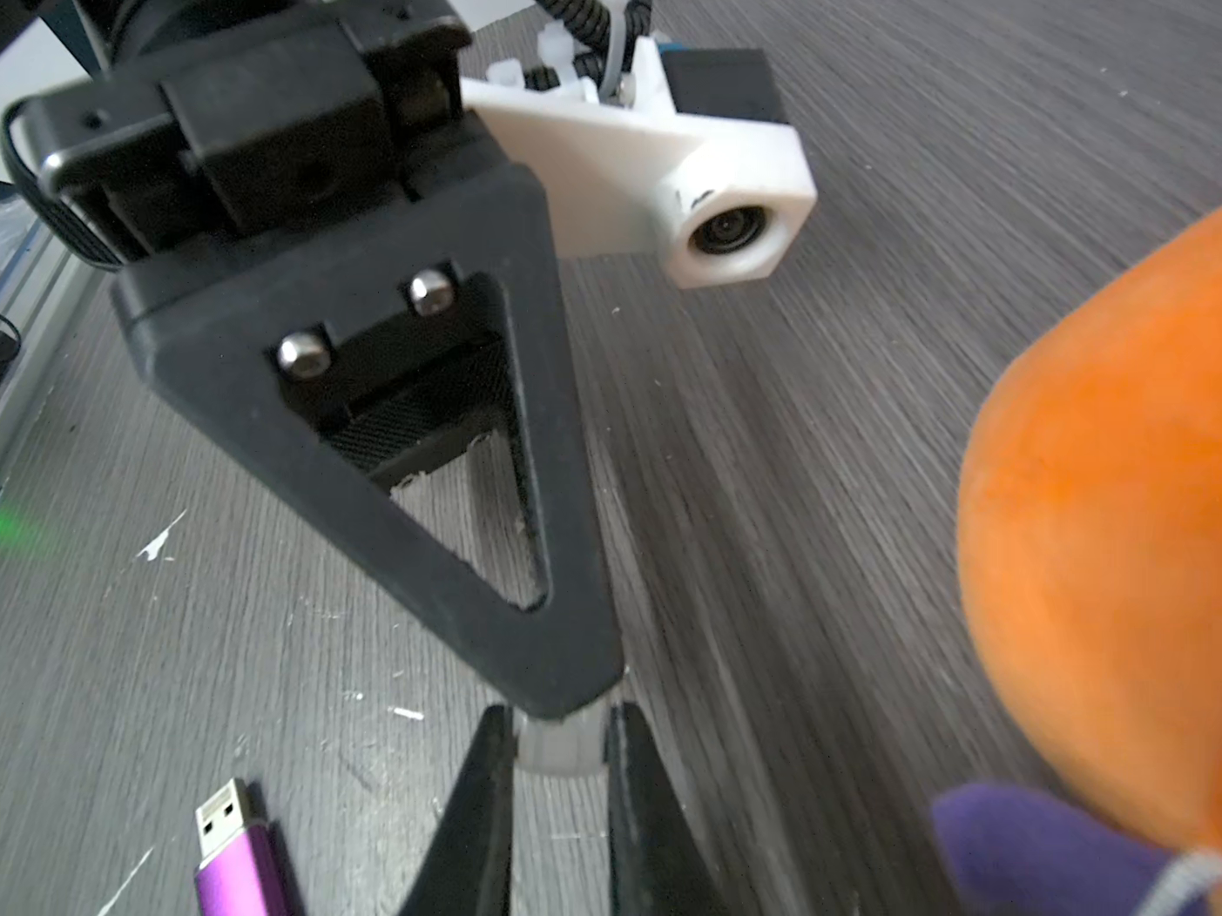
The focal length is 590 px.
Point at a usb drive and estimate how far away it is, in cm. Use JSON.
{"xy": [235, 848], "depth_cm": 14.1}
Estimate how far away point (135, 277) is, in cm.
8.7
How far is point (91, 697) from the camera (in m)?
0.19
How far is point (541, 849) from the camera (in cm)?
12.8
